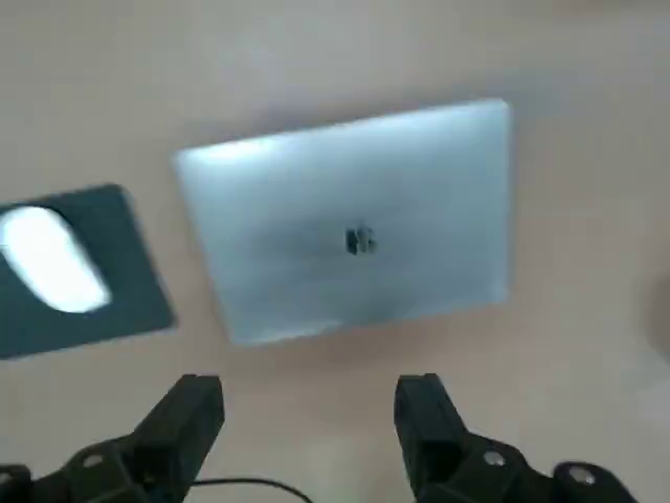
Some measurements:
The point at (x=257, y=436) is 0 cm above the tabletop.
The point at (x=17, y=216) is 2 cm above the tabletop.
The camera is 39 cm above the tabletop.
